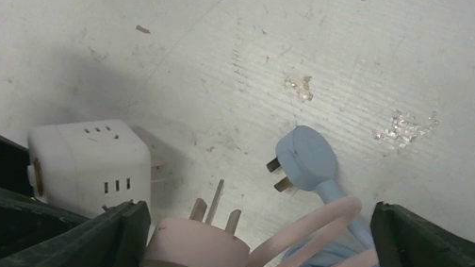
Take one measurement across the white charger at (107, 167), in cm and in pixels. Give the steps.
Actual size: about 6.7 cm
Edges: (28, 175), (150, 164)
Apparent size = sqrt((150 - 28)^2 + (175 - 164)^2) = 122 px
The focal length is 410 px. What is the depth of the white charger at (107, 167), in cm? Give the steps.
Distance from the camera = focal length * actual size / apparent size = 410 * 6.7 / 122 = 22.5 cm
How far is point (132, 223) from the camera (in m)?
0.136
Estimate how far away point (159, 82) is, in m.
0.288
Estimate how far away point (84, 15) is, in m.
0.305
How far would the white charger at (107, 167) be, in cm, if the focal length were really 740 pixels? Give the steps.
Distance from the camera = focal length * actual size / apparent size = 740 * 6.7 / 122 = 40.6 cm
